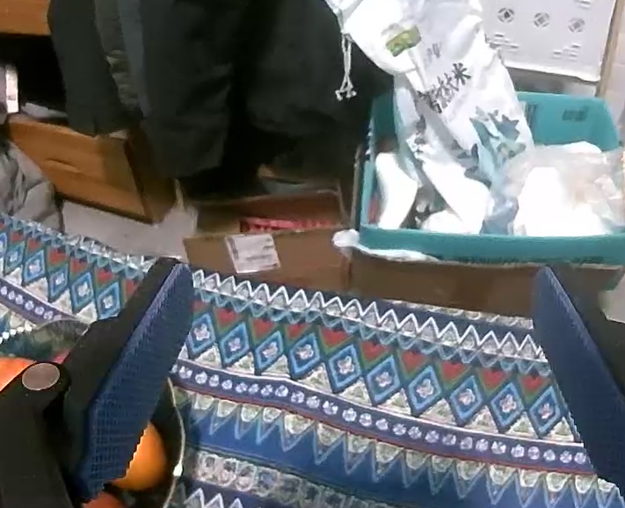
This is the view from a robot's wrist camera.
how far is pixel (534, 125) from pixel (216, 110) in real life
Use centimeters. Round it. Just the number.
45
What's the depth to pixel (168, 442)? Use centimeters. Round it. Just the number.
40
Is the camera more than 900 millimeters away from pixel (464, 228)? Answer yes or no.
no
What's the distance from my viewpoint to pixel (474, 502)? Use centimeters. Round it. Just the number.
39
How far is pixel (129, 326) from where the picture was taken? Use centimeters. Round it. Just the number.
9
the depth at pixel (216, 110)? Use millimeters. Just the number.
682
